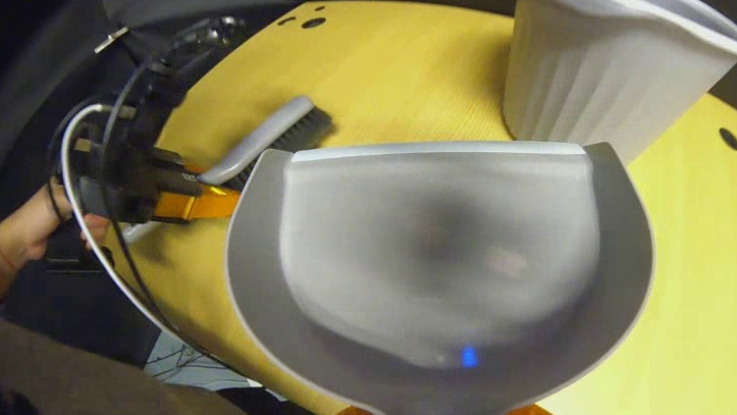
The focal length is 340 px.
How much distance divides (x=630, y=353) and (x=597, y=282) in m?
0.206

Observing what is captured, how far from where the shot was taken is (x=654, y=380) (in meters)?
0.193

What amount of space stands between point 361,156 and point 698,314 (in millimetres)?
410

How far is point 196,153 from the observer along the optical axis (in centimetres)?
49.0

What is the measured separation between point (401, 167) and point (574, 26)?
17.3 cm

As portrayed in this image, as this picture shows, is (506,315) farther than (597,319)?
Yes

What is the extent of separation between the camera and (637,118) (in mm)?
197

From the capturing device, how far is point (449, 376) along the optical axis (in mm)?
133

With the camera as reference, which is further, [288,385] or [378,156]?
[288,385]

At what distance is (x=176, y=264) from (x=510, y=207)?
16.59 inches

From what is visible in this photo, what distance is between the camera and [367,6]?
0.637 metres

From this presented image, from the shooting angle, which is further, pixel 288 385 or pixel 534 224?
pixel 288 385

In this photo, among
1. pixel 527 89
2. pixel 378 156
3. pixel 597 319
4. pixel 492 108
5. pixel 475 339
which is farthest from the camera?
pixel 492 108

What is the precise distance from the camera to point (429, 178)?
0.614 feet

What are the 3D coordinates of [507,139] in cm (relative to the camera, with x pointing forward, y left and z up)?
(37.3, -16.8, 10.1)

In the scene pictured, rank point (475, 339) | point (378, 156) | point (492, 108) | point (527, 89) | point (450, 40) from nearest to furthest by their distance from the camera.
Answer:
point (475, 339) < point (378, 156) < point (527, 89) < point (492, 108) < point (450, 40)

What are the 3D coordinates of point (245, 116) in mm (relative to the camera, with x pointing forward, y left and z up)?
(504, 212, 174)

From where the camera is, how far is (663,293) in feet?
0.776

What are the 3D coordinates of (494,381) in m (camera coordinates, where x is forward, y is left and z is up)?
(0.120, -0.054, -0.089)

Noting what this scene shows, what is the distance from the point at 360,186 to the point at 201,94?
594 millimetres

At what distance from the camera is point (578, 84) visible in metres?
0.208

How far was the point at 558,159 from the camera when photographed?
0.170 m

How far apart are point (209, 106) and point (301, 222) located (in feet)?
1.661
